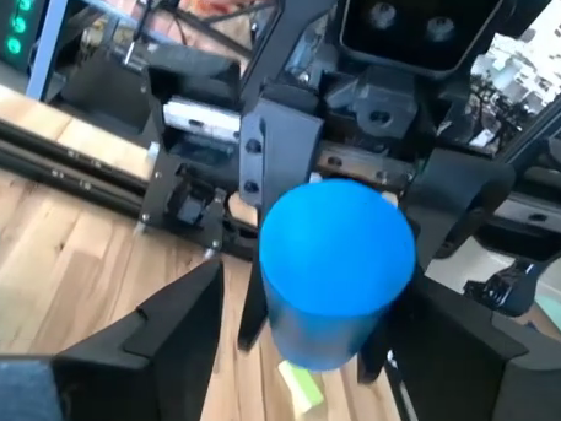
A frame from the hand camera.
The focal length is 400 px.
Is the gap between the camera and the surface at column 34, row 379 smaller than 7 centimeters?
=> Yes.
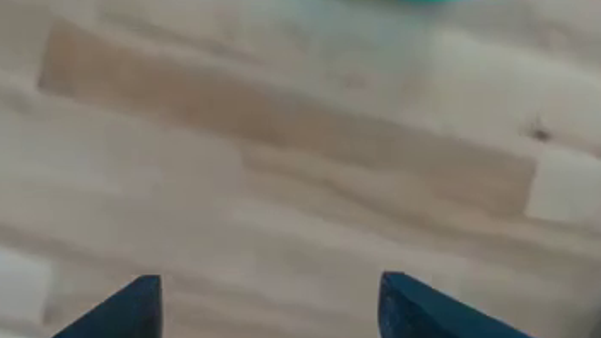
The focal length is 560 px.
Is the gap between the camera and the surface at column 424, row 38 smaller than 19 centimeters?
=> No.
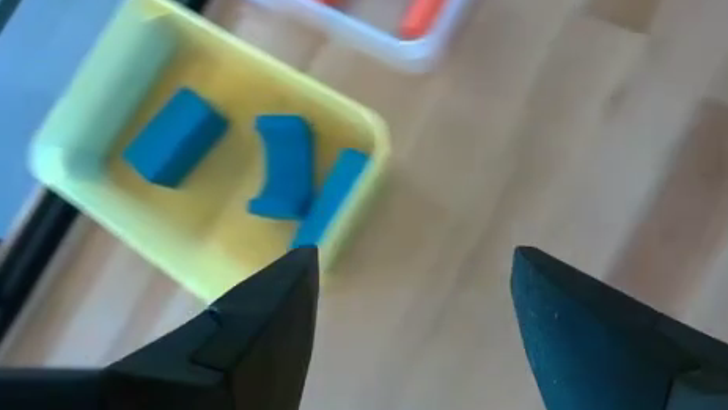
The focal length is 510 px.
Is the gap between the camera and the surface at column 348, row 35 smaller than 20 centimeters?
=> No.
